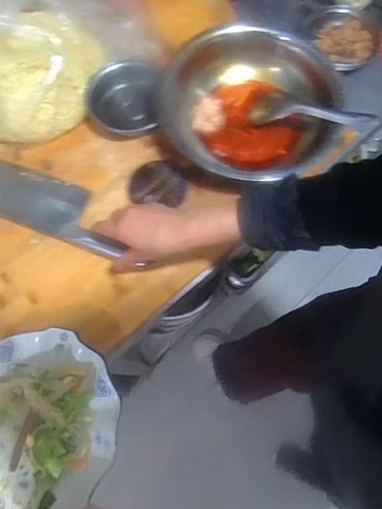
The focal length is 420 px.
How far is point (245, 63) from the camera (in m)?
0.62
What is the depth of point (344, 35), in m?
0.77
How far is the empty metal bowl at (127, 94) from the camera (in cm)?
67.6
